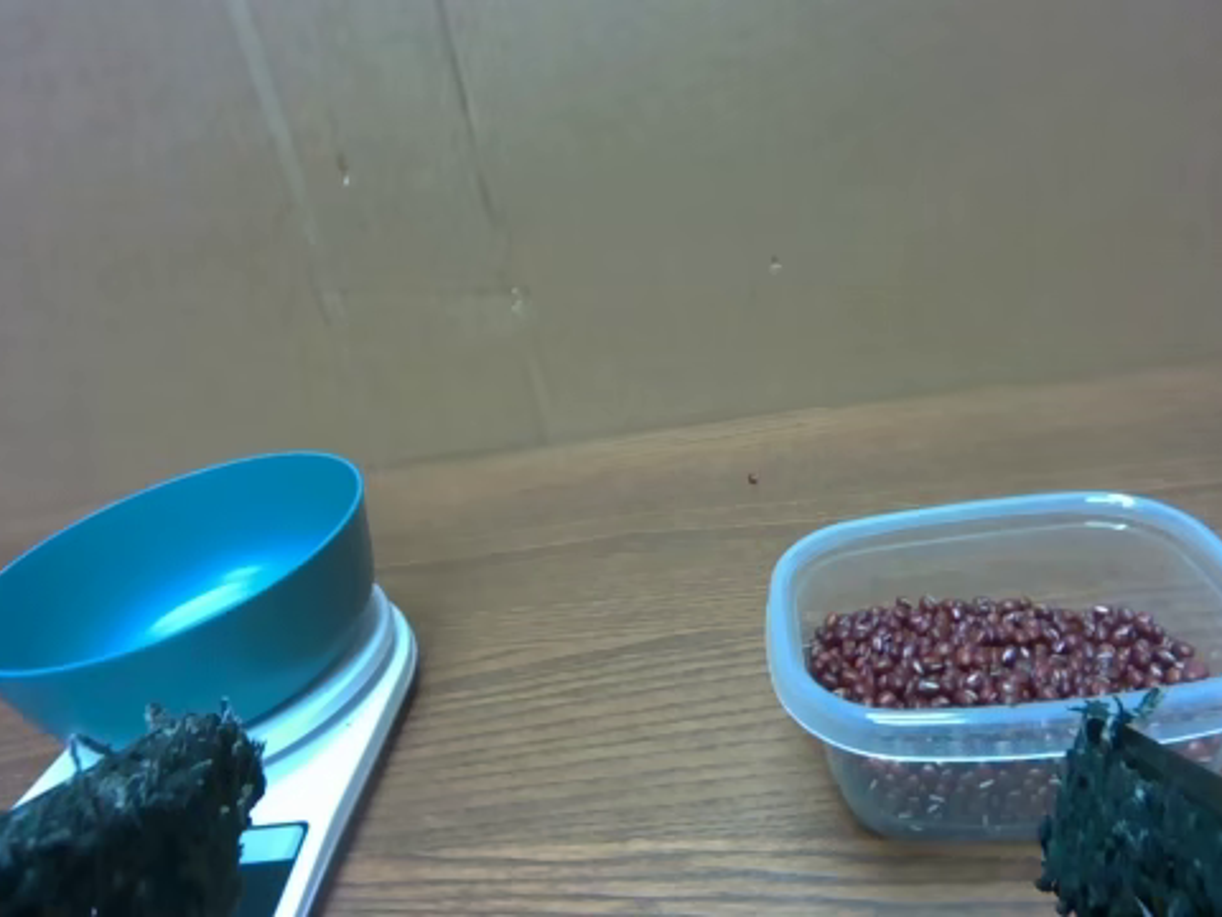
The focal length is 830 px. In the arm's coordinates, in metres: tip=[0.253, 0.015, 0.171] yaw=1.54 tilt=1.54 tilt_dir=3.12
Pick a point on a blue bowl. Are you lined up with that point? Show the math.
Blue bowl: at (164, 599)
Going straight down, the gripper lands: below the image
Offset right in the image ≈ -0.283 m
Offset up in the image ≈ 0.269 m
Image right, in the arm's axes = (cos(yaw), sin(yaw)) = (cos(1.54), sin(1.54)) = (0.031, 1.000)
Image up, in the arm's axes = (-sin(yaw), cos(yaw)) = (-1.000, 0.031)
Move = offset right × image right + offset up × image up = -0.283 × (0.031, 1.000) + 0.269 × (-1.000, 0.031) = (-0.278, -0.275) m
Target = tip + move = (0.253, 0.015) + (-0.278, -0.275) = (-0.025, -0.260) m
Distance to move = √((-0.278)² + (-0.275)²) = 0.391 m
Lined up (within 0.02 m)? 0.391 ≥ 0.02, so no
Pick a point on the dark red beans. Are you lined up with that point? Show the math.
Dark red beans: at (978, 648)
Going straight down, the gripper lands: below the image
Offset right in the image ≈ 0.090 m
Offset up in the image ≈ 0.169 m
Image right, in the arm's axes = (cos(yaw), sin(yaw)) = (cos(1.54), sin(1.54)) = (0.031, 1.000)
Image up, in the arm's axes = (-sin(yaw), cos(yaw)) = (-1.000, 0.031)
Move = offset right × image right + offset up × image up = 0.090 × (0.031, 1.000) + 0.169 × (-1.000, 0.031) = (-0.166, 0.095) m
Target = tip + move = (0.253, 0.015) + (-0.166, 0.095) = (0.087, 0.110) m
Distance to move = √((-0.166)² + 0.095²) = 0.191 m
Lined up (within 0.02 m)? 0.191 ≥ 0.02, so no
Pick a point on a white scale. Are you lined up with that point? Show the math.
White scale: at (344, 727)
Going straight down, the gripper lands: below the image
Offset right in the image ≈ -0.170 m
Offset up in the image ≈ 0.195 m
Image right, in the arm's axes = (cos(yaw), sin(yaw)) = (cos(1.54), sin(1.54)) = (0.031, 1.000)
Image up, in the arm's axes = (-sin(yaw), cos(yaw)) = (-1.000, 0.031)
Move = offset right × image right + offset up × image up = -0.170 × (0.031, 1.000) + 0.195 × (-1.000, 0.031) = (-0.200, -0.164) m
Target = tip + move = (0.253, 0.015) + (-0.200, -0.164) = (0.053, -0.149) m
Distance to move = √((-0.200)² + (-0.164)²) = 0.259 m
Lined up (within 0.02 m)? 0.259 ≥ 0.02, so no
